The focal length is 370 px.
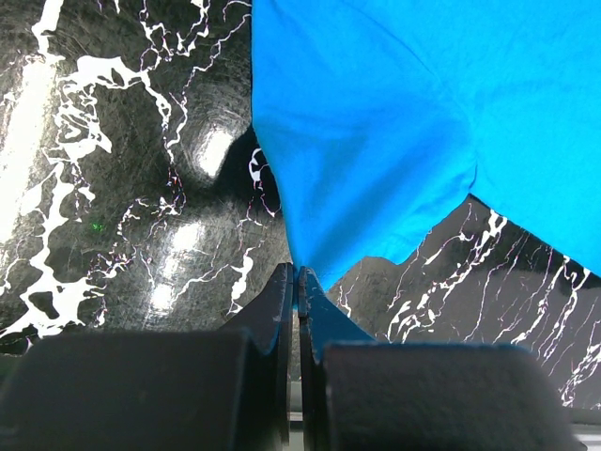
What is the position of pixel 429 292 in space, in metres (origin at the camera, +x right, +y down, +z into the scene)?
(0.105, 0.052, 0.299)

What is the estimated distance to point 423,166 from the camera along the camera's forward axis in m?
0.23

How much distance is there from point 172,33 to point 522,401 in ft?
0.63

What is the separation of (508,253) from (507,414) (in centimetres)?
34.1

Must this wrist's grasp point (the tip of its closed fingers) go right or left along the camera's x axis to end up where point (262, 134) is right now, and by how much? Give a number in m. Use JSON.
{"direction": "left", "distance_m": 0.020}

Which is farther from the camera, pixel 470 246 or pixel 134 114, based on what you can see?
pixel 470 246

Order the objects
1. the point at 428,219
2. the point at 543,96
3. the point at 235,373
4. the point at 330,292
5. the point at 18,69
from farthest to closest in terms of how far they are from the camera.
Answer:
the point at 543,96 > the point at 428,219 > the point at 18,69 > the point at 330,292 > the point at 235,373

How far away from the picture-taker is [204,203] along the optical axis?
0.20 m

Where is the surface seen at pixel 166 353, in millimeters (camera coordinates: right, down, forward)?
(-12, 11, 33)

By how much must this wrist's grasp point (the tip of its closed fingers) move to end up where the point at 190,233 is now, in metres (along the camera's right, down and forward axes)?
(-0.060, -0.017, 0.055)

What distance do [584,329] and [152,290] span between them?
48.5 cm

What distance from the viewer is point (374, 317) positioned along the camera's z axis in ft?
0.93

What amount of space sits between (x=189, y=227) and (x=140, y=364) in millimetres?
178

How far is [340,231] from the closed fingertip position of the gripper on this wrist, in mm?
70

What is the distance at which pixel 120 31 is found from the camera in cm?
16.2

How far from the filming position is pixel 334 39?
199 mm

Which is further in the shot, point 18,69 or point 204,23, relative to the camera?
point 204,23

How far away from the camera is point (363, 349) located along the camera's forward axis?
0.131 feet

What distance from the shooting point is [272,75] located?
194 mm

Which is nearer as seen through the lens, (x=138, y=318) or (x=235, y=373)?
(x=235, y=373)

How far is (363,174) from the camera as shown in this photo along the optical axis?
218 millimetres

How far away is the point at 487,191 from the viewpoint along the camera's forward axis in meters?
0.29

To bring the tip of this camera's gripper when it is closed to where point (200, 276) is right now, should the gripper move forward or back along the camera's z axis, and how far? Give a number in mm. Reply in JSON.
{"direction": "forward", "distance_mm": 65}

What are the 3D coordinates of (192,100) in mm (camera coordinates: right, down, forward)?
(-55, -65, 183)

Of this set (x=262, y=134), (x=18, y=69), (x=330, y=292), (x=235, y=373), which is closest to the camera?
(x=235, y=373)

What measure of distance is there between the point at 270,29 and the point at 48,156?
0.404ft

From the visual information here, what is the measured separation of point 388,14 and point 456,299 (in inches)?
9.03
